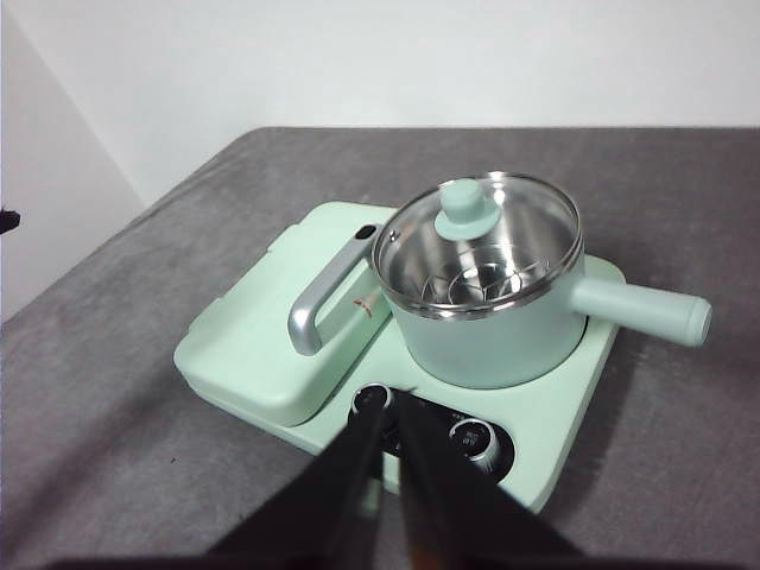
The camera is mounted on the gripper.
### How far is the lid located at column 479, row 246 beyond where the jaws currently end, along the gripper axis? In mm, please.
281 millimetres

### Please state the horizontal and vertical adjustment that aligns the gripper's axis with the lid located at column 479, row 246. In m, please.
0.067 metres to the right; 0.048 metres down

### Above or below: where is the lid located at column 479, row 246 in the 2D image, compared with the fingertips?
above

